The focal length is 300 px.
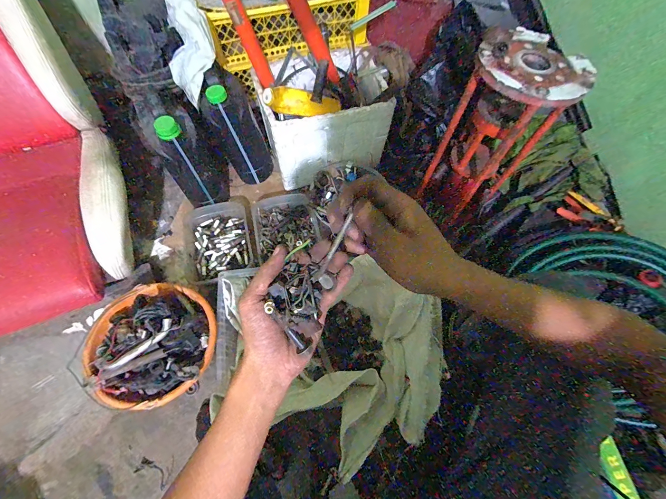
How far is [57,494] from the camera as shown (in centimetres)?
62.5

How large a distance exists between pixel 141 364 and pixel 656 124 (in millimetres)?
1089

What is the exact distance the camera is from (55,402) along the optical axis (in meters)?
0.70

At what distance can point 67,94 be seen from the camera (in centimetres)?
70.6

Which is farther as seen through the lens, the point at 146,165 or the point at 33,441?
the point at 146,165

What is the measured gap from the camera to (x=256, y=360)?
262 millimetres

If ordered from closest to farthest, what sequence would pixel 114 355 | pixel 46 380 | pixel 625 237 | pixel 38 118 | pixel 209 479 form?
pixel 209 479, pixel 114 355, pixel 625 237, pixel 46 380, pixel 38 118

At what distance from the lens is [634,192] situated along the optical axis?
33.25 inches

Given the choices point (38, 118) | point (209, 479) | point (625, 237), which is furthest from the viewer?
point (38, 118)

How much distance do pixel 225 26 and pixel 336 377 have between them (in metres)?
0.86

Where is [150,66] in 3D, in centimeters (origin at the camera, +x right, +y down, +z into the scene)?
(-44.7, -44.9, 72.9)

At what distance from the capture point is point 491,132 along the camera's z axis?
630mm

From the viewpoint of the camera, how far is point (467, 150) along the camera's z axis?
2.335ft

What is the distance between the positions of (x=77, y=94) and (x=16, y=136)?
0.780ft

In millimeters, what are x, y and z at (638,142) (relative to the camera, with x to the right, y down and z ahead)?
(698, -246, 681)

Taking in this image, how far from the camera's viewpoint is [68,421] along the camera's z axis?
68.7cm

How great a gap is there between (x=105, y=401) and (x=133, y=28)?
800mm

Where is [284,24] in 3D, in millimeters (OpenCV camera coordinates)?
(-122, -566, 749)

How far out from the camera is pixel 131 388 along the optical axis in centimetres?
55.7

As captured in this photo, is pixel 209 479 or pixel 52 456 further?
pixel 52 456

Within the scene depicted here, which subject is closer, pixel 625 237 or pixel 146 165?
pixel 625 237

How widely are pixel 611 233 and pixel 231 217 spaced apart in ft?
3.10

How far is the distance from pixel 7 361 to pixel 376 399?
880mm
